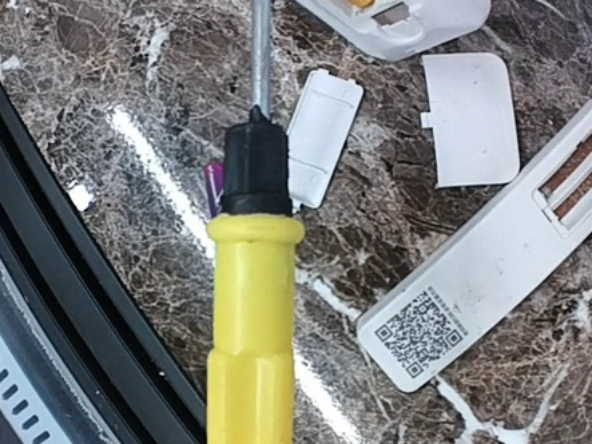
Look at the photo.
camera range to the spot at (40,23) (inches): 8.2
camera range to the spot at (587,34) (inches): 6.8
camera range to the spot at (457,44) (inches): 7.1
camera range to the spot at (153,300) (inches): 8.1
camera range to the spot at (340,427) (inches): 7.7
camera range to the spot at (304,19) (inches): 7.5
